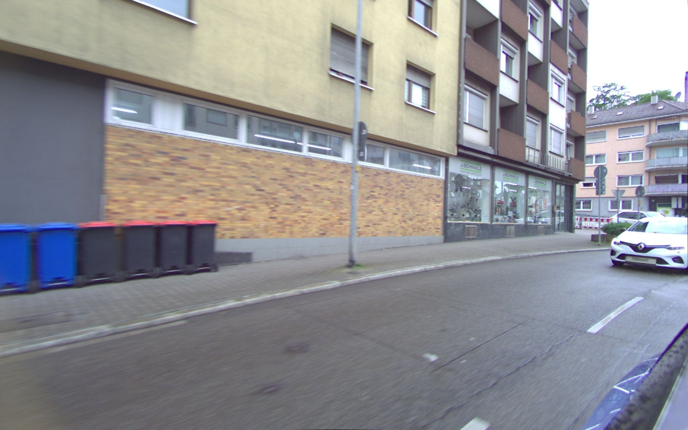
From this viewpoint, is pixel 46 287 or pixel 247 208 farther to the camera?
pixel 247 208

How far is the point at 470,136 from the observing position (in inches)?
576

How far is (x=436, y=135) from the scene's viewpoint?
12.9 m

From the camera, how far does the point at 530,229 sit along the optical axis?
63.5 ft

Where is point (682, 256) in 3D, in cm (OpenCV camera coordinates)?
(859, 111, 891)

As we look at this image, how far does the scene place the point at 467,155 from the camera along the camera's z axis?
15070mm

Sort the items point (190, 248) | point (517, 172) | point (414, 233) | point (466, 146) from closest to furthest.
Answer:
point (190, 248), point (414, 233), point (466, 146), point (517, 172)

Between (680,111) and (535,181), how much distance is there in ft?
107

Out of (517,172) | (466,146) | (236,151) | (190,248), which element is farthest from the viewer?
(517,172)

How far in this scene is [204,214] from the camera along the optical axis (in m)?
7.98

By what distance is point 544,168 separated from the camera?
19778 mm

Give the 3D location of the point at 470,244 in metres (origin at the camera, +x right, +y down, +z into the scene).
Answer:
(5.07, 1.24, 13.79)

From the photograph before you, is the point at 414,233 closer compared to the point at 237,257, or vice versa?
the point at 237,257

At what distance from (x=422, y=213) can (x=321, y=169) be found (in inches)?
189

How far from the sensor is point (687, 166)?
37956mm

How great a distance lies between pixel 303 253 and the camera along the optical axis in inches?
382

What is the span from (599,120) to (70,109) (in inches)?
2089

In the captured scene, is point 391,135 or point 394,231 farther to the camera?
point 394,231

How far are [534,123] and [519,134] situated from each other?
125 inches

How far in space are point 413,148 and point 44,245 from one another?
34.6 feet

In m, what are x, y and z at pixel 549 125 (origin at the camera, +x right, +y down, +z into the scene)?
(11.56, -4.49, 19.53)

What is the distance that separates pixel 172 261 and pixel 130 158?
2.12 m

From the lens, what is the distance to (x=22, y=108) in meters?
6.00
